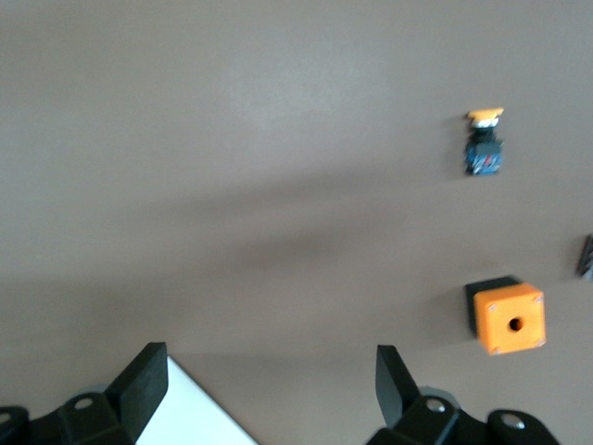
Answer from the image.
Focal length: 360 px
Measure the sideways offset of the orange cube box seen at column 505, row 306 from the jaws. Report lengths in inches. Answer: 11.1 in to the right
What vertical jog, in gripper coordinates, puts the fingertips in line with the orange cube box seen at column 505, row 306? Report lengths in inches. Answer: 3.2 in down
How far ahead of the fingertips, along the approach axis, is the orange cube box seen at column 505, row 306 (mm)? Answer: 289 mm
